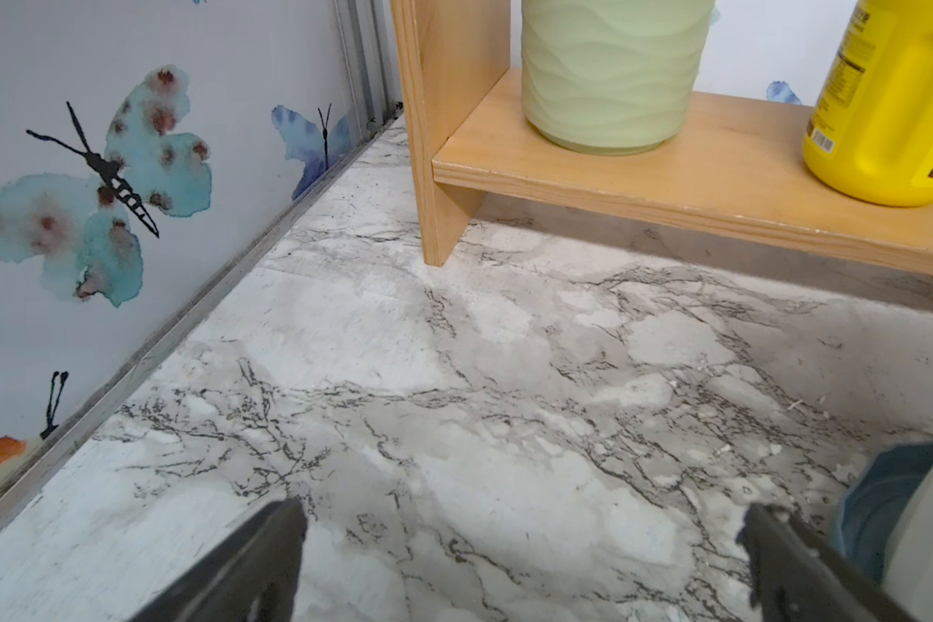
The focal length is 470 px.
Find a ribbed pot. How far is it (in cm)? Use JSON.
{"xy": [616, 10], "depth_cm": 21.2}
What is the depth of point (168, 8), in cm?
29.6
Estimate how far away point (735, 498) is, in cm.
20.3
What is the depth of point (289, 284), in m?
0.29
